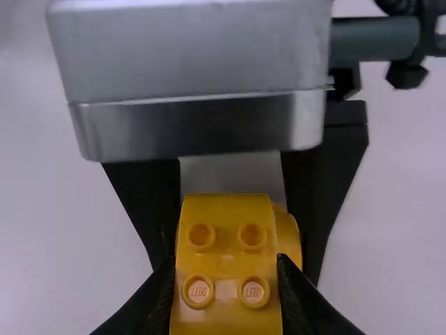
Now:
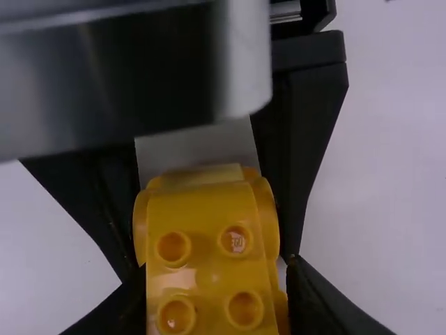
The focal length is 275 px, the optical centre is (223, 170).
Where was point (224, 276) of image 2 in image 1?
moved
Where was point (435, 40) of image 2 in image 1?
out of view
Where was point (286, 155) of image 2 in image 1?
moved
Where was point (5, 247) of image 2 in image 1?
[78, 243]
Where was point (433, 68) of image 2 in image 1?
out of view
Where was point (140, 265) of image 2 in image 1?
on the gripper
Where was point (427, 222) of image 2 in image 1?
out of view
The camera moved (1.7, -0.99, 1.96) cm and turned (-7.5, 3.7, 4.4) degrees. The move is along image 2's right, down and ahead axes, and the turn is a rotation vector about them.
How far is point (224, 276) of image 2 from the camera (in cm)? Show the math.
In image 1: it moved, so can't triangulate
Depth by eye ≈ 7.0 cm
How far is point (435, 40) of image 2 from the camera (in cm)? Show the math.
In image 1: out of view, so can't triangulate
Depth by eye ≈ 18.7 cm
